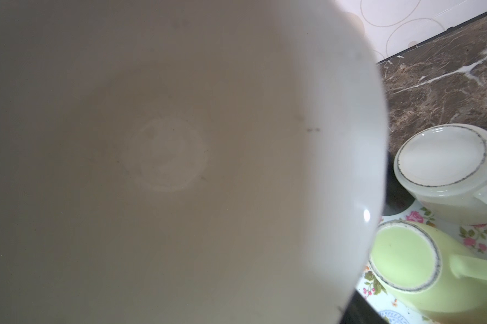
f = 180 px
**Question:** Which one is closer to the fingertips here, the green mug at [449, 284] or the white mug at [452, 168]?
A. the white mug
B. the green mug
**Answer:** B. the green mug

